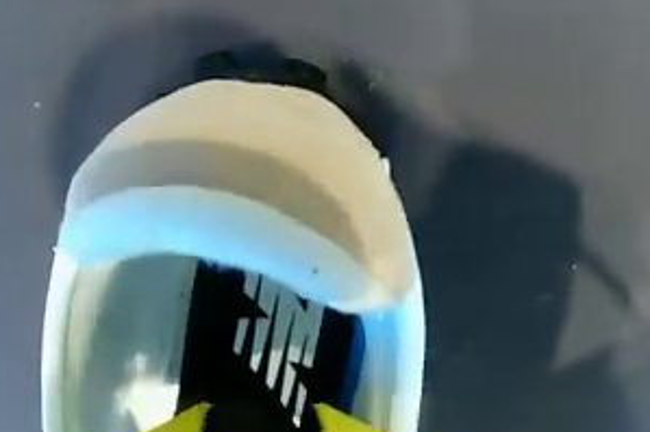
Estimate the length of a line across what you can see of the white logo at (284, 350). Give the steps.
Real size: about 2.3 cm
Edges: (236, 340), (313, 357)
Apparent size = sqrt((313 - 236)^2 + (357 - 340)^2) = 79 px
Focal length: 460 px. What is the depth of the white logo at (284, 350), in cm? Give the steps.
Depth = focal length * real size / apparent size = 460 * 2.3 / 79 = 13.4 cm
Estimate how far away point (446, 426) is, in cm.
18.1
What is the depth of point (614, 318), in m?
0.173
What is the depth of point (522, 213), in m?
0.167
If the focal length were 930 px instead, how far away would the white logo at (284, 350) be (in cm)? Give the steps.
Depth = focal length * real size / apparent size = 930 * 2.3 / 79 = 27.1 cm
